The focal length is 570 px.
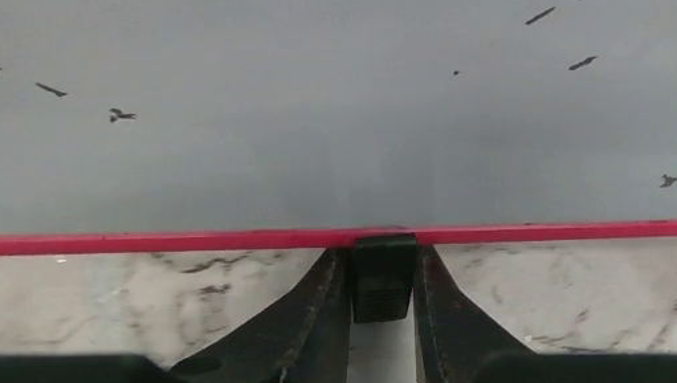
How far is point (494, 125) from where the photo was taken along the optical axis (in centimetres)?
16.1

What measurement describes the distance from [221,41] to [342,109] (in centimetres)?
3.6

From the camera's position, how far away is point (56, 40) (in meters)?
0.15

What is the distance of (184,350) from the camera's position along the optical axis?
15.1 centimetres

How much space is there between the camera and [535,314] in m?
0.16

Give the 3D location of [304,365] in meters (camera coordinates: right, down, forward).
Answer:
(-0.005, 0.024, 0.081)

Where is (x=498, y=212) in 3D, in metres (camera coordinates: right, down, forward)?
(0.046, 0.006, 0.160)

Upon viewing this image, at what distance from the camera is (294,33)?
0.16m

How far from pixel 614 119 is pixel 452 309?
0.10 meters

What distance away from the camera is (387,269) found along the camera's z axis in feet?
0.45

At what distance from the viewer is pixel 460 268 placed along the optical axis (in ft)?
0.52

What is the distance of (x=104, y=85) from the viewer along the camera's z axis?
15.1cm

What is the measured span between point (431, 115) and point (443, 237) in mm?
34

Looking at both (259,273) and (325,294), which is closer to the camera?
(325,294)

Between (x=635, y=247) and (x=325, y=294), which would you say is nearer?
(x=325, y=294)

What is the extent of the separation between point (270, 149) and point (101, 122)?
1.64 inches

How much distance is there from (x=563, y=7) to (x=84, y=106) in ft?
0.44

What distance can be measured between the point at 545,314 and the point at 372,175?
2.53 inches

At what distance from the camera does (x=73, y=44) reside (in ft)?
0.49

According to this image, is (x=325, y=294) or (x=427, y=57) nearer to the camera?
(x=325, y=294)

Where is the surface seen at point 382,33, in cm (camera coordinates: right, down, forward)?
(1.2, -4.4, 15.8)
